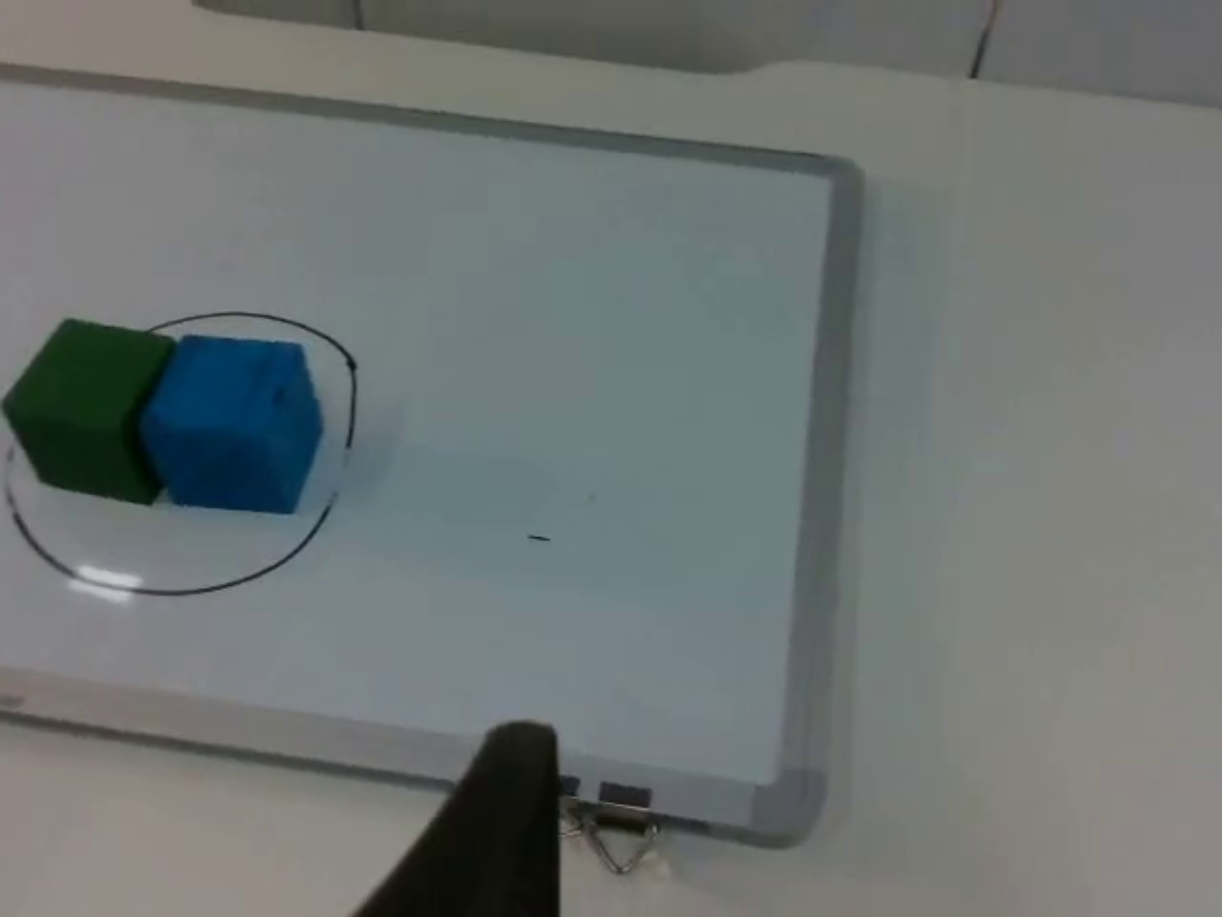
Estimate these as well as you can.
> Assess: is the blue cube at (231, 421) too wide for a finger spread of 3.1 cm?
yep
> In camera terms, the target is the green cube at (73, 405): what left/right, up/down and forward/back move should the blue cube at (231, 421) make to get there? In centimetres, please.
left by 6.1 cm, up by 0.6 cm, forward by 0.5 cm
